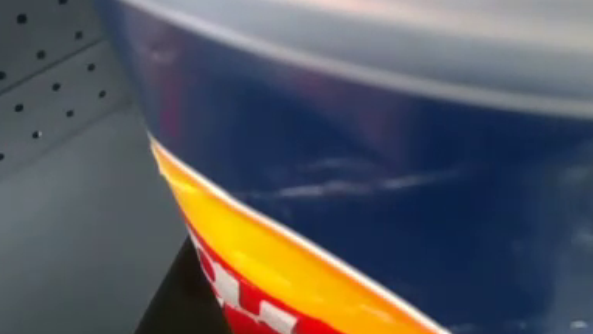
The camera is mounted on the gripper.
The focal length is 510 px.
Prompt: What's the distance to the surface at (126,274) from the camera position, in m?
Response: around 0.270 meters

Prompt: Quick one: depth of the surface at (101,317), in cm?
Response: around 25.5 centimeters

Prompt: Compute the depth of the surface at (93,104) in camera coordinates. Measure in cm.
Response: around 32.4 centimeters

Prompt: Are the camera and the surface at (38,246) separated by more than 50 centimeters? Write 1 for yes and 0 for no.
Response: 0

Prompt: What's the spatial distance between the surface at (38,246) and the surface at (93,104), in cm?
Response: around 9.5 centimeters

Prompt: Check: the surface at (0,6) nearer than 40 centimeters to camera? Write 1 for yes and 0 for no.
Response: 1

